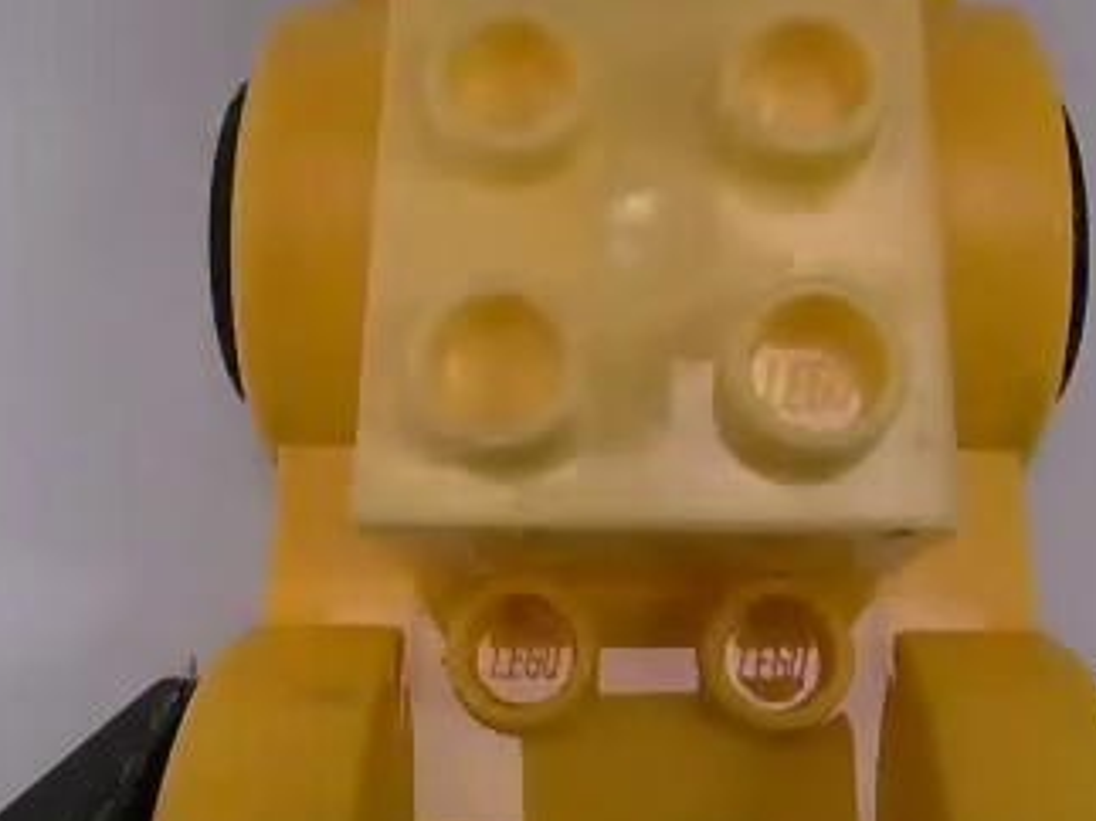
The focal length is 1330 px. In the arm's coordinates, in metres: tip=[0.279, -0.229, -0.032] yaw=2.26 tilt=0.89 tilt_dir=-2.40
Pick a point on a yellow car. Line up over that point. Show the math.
Yellow car: at (663, 771)
Where the gripper would land: (612, 761)
Offset right in the image ≈ 0.004 m
Offset up in the image ≈ -0.002 m
Image right, in the arm's axes = (cos(yaw), sin(yaw)) = (cos(2.26), sin(2.26)) = (-0.636, 0.772)
Image up, in the arm's axes = (-sin(yaw), cos(yaw)) = (-0.772, -0.636)
Move = offset right × image right + offset up × image up = 0.004 × (-0.636, 0.772) + (-0.002) × (-0.772, -0.636) = (-0.001, 0.004) m
Target = tip + move = (0.279, -0.229) + (-0.001, 0.004) = (0.278, -0.225) m
Distance to move = √((-0.001)² + 0.004²) = 0.004 m
Lined up before the move (within 0.02 m)? 0.004 < 0.02, so yes
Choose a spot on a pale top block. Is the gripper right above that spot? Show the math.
Pale top block: at (643, 218)
Where the gripper would land: (612, 761)
Offset right in the image ≈ 0.005 m
Offset up in the image ≈ 0.026 m
Image right, in the arm's axes = (cos(yaw), sin(yaw)) = (cos(2.26), sin(2.26)) = (-0.636, 0.772)
Image up, in the arm's axes = (-sin(yaw), cos(yaw)) = (-0.772, -0.636)
Move = offset right × image right + offset up × image up = 0.005 × (-0.636, 0.772) + 0.026 × (-0.772, -0.636) = (-0.023, -0.013) m
Target = tip + move = (0.279, -0.229) + (-0.023, -0.013) = (0.256, -0.242) m
Distance to move = √((-0.023)² + (-0.013)²) = 0.026 m
Lined up (within 0.02 m)? 0.026 ≥ 0.02, so no
